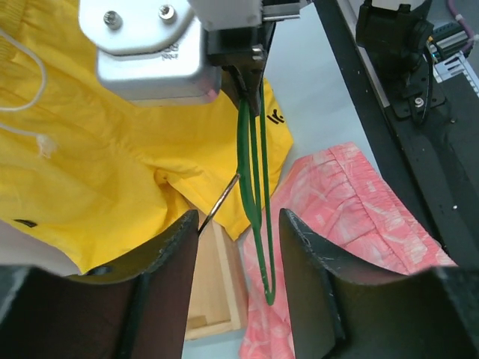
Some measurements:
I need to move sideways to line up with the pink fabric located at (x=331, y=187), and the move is 5.4 inches right.
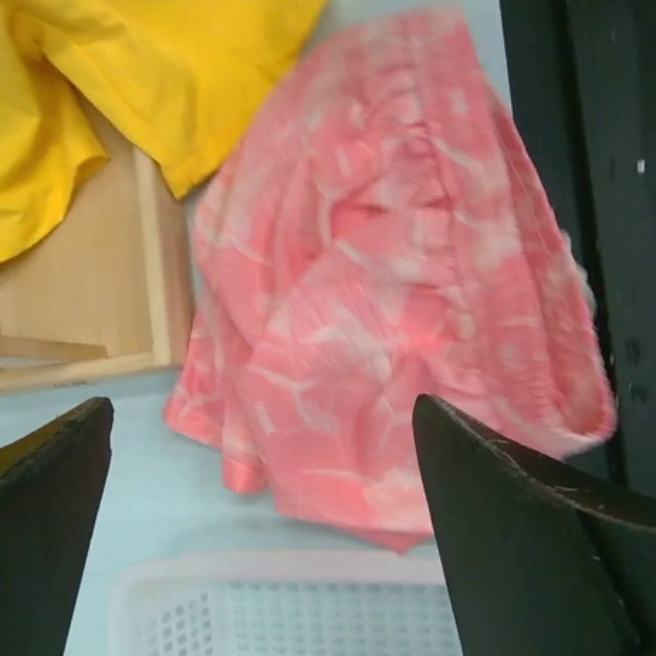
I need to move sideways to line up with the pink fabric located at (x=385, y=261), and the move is 3.1 inches right.
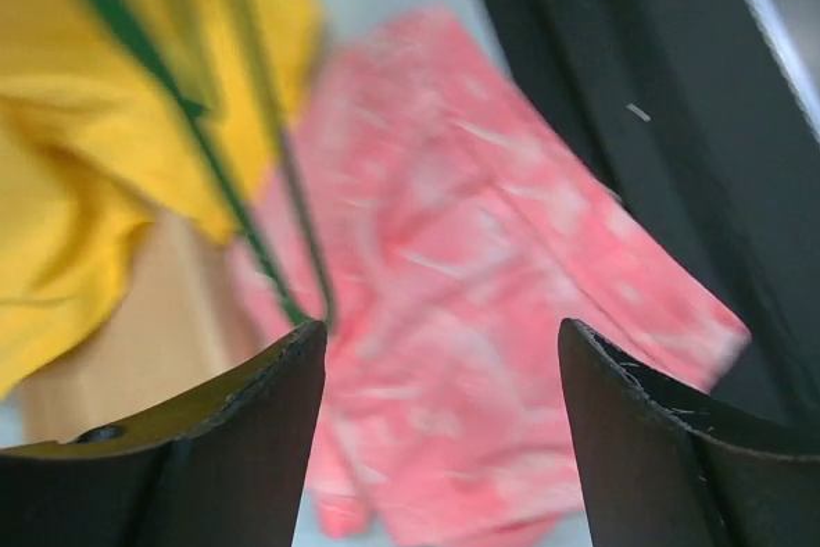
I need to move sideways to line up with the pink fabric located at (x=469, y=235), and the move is 0.6 inches right.
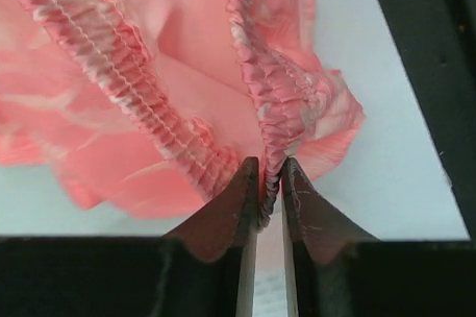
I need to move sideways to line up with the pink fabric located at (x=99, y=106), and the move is 4.0 inches left.
